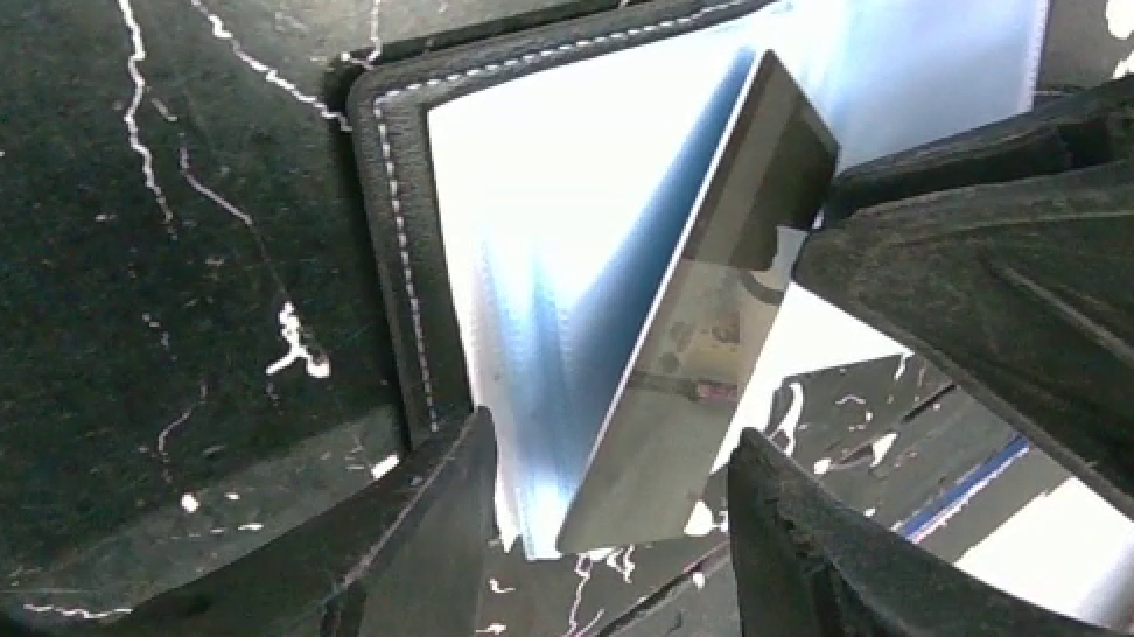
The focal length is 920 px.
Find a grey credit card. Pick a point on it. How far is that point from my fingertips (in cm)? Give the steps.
Where the fingertips would meet: at (607, 433), depth ≈ 14.9 cm
Grey credit card: at (689, 369), depth ≈ 18.4 cm
Ahead = object depth - fingertip depth = 18.4 - 14.9 = 3.5 cm
Right of the fingertips ≈ 1.6 cm
Down from the fingertips ≈ -0.8 cm
Distance = √(ahead² + right² + down²) = √(3.5² + 1.6² + (-0.8)²) = 3.9 cm
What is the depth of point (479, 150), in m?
0.137
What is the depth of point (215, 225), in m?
0.123
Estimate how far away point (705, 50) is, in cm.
15.2
